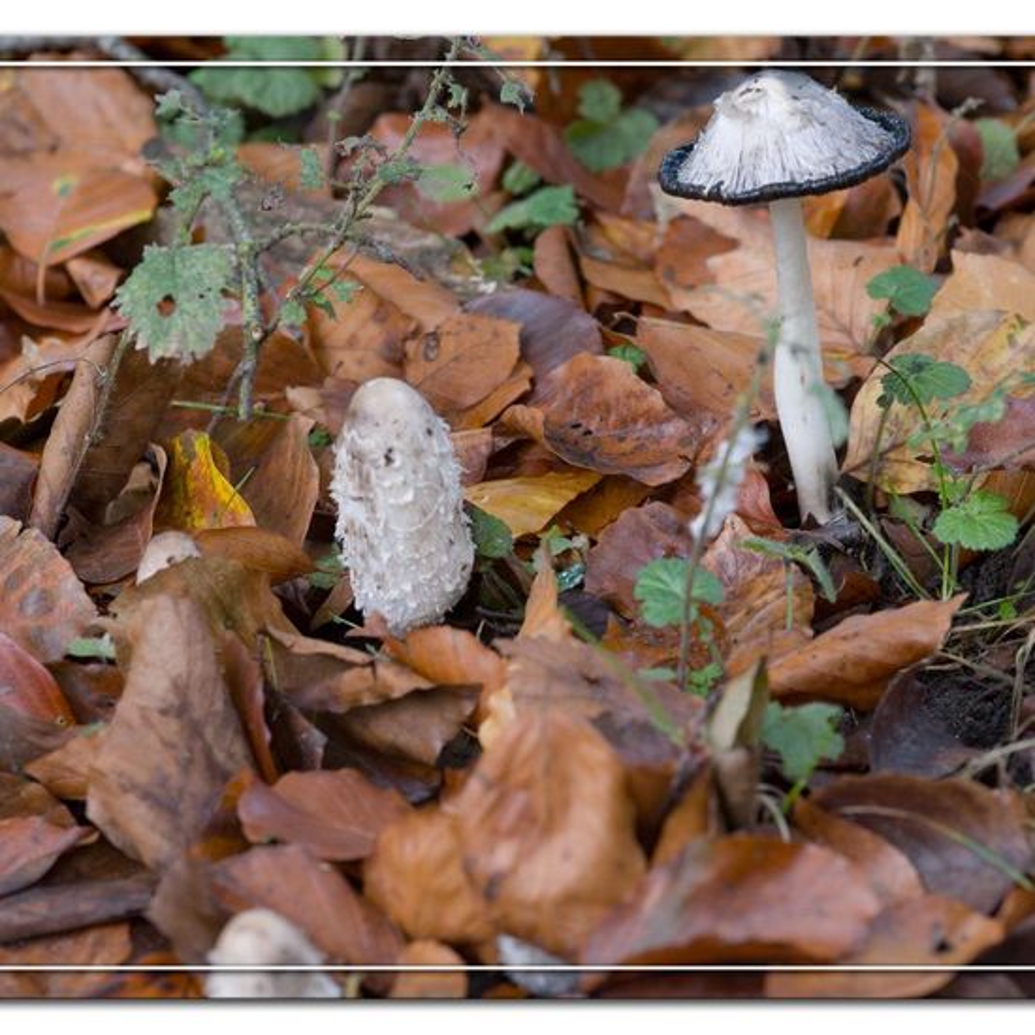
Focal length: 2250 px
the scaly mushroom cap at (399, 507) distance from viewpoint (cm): 66
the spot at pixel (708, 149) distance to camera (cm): 67
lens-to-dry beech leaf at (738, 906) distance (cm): 55
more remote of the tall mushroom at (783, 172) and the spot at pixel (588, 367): spot at pixel (588, 367)
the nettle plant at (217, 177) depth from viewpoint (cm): 70
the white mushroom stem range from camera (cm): 73
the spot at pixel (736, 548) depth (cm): 70
